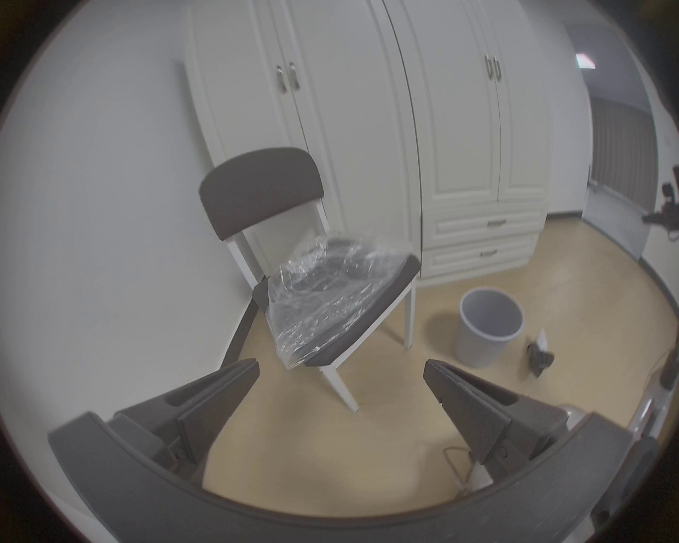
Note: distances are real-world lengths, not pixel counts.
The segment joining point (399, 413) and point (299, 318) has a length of 20.9 inches.
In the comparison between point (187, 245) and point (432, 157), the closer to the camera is point (432, 157).
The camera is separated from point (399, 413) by 20.1 inches.
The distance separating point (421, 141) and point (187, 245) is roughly 41.4 inches.
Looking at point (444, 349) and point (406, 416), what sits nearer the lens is point (406, 416).
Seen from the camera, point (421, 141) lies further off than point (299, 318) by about 9.8 inches.
